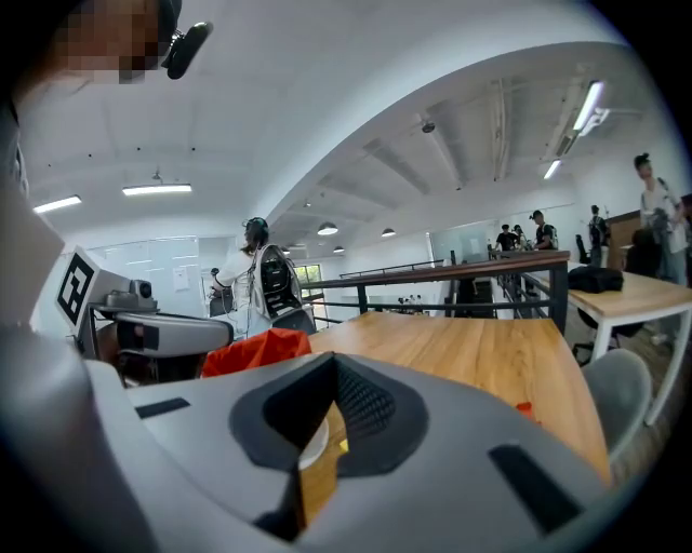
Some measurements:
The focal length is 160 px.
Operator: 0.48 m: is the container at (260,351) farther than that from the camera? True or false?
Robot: false
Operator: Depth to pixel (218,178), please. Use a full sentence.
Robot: Pixel (218,178) has a depth from the camera of 2.61 m.
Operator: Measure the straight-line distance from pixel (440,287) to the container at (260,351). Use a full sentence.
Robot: The container at (260,351) lies at a distance from pixel (440,287) of about 4.54 m.
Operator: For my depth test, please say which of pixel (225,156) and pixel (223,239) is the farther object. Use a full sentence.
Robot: From the camera's viewpoint, the farther of pixel (225,156) and pixel (223,239) is pixel (223,239).
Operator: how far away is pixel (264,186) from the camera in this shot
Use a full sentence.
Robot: The camera is separated from pixel (264,186) by 2.30 m.
